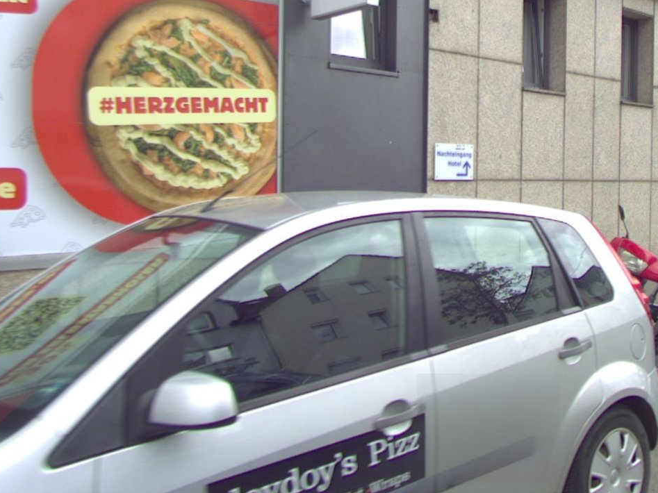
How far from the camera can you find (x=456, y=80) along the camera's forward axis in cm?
767

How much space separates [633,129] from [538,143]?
217cm

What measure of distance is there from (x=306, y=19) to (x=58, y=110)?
240 cm

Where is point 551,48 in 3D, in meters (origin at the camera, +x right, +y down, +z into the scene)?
(3.02, -2.57, 8.90)

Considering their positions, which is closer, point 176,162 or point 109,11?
point 109,11

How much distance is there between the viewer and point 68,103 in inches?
222

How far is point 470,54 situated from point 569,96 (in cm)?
185

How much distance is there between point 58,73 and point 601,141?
22.9 feet

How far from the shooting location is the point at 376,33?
7.44m

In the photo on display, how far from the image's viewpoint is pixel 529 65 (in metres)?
9.17

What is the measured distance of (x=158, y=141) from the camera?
19.8 feet

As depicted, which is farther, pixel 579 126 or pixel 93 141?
pixel 579 126

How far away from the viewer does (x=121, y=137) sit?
19.3 ft

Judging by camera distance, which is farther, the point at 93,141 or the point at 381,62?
the point at 381,62

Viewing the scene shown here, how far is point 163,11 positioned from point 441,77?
311 cm

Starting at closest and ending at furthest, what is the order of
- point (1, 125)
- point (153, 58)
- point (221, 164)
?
point (1, 125), point (153, 58), point (221, 164)

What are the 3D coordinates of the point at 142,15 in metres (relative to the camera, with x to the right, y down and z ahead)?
(-1.54, -1.85, 5.84)

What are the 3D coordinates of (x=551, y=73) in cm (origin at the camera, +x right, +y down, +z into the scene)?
(302, -224, 893)

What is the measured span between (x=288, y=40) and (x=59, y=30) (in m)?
1.97

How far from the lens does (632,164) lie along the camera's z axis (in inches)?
382

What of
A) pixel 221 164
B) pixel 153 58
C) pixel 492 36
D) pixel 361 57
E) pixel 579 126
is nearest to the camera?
pixel 153 58

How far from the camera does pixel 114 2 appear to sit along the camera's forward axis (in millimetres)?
5724

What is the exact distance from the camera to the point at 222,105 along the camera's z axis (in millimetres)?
6310
